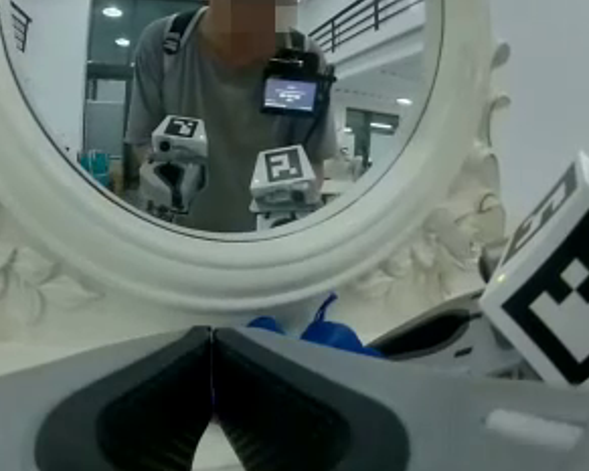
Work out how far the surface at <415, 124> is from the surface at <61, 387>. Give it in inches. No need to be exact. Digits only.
13
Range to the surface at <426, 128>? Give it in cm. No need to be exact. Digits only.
30
